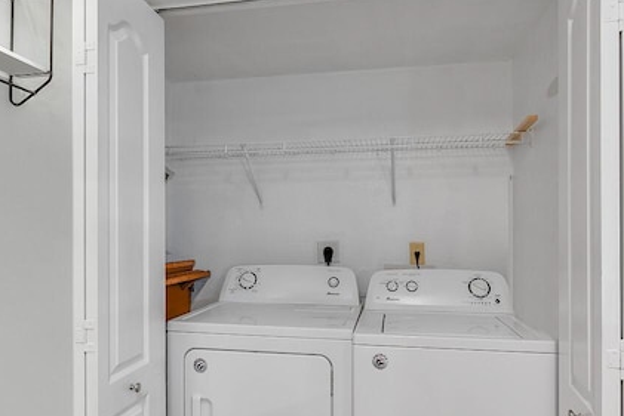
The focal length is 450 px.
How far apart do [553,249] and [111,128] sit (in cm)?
158

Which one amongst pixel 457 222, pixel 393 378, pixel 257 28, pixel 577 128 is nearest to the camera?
pixel 577 128

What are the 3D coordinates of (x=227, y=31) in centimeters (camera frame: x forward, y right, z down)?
(213, -39, -81)

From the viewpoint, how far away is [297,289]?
2390 millimetres

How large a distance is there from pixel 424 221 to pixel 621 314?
148cm

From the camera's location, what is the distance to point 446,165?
2495mm

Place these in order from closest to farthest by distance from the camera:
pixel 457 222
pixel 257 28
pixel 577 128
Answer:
pixel 577 128, pixel 257 28, pixel 457 222

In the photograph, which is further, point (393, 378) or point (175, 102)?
point (175, 102)

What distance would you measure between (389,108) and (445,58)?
387 millimetres

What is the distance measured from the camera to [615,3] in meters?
1.11

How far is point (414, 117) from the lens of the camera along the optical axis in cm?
255

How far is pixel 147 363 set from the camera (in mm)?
1572

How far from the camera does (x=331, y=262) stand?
2585mm

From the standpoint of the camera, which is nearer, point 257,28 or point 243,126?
point 257,28

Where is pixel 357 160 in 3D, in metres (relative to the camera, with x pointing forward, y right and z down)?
(2.58, 0.26, -0.27)

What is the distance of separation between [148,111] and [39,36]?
42cm

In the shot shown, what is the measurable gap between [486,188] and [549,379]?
1.17 meters

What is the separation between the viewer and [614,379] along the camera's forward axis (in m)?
1.05

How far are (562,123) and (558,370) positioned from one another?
846 millimetres

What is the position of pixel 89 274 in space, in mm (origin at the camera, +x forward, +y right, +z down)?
(1248, -628, 191)

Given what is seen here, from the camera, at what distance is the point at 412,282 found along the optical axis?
7.49ft

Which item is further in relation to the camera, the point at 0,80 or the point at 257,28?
the point at 257,28

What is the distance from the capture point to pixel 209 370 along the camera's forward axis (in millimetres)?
1757
